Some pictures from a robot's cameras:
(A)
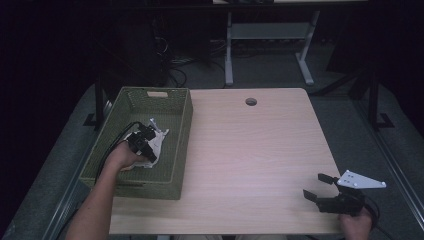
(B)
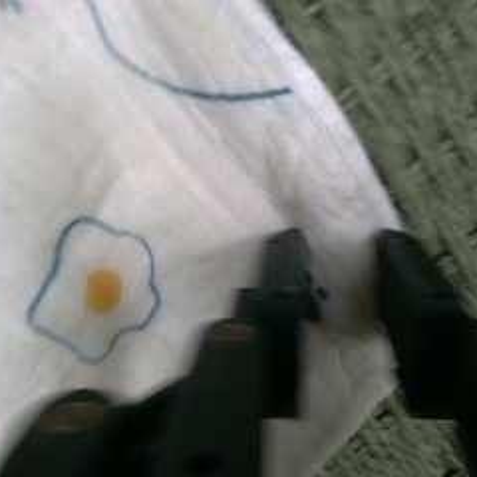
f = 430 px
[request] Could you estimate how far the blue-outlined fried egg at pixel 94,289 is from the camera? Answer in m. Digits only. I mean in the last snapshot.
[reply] 0.098
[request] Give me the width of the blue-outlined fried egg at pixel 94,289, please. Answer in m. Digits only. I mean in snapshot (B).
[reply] 0.025
